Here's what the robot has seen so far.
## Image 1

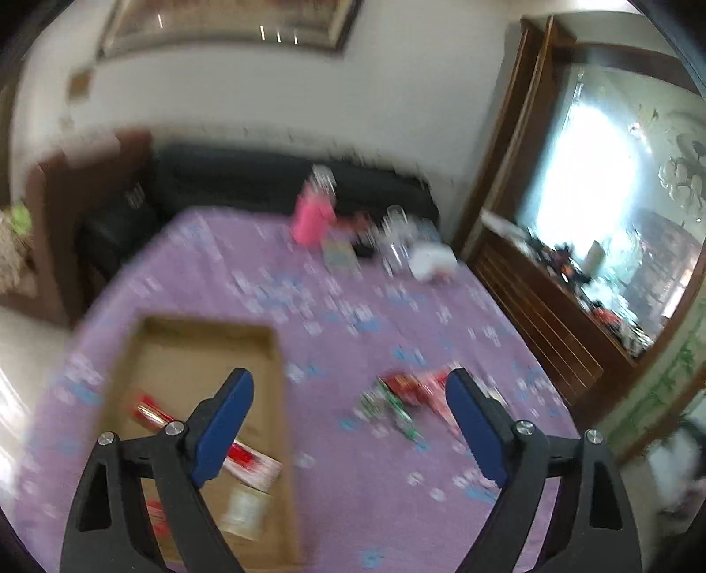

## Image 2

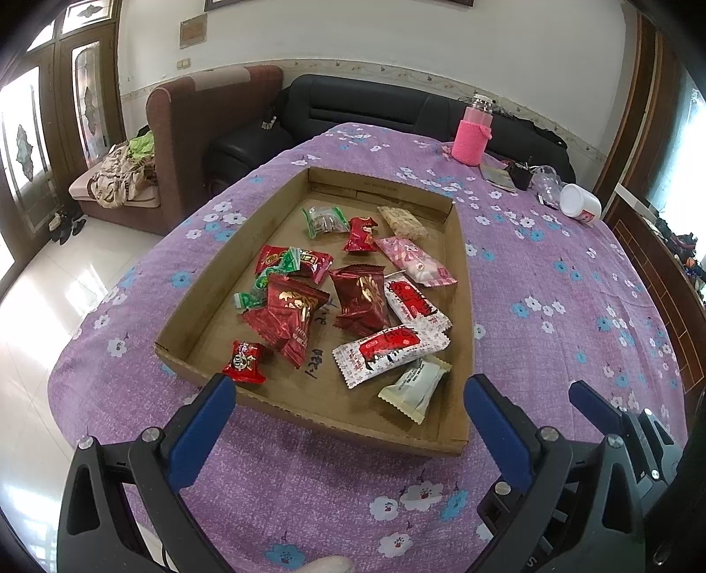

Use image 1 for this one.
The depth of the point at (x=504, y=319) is twenty-five inches.
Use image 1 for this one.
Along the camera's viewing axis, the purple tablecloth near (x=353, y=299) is twenty-one inches out.
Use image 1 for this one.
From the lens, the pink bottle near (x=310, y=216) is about twenty-four inches away.
